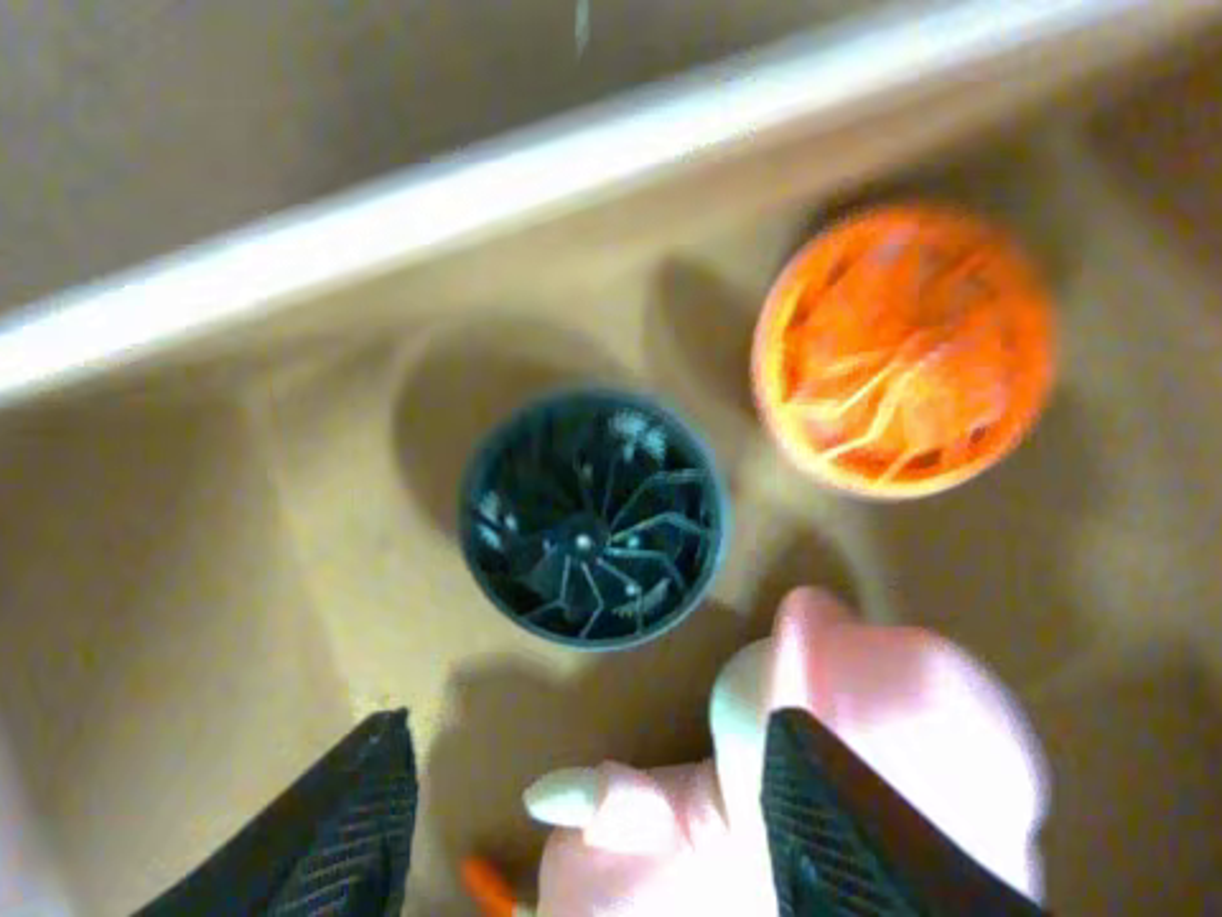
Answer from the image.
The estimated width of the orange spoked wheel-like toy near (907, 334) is 2.0 in.
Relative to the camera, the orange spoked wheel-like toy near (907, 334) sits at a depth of 5.8 in.
